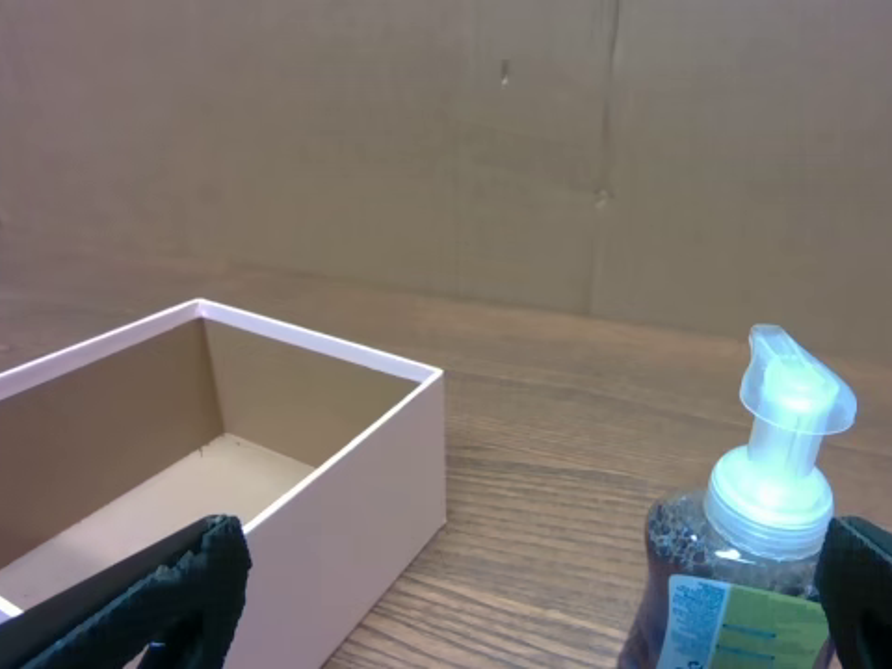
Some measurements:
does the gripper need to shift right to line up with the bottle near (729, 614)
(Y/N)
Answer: Y
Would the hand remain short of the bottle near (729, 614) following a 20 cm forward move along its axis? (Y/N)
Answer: N
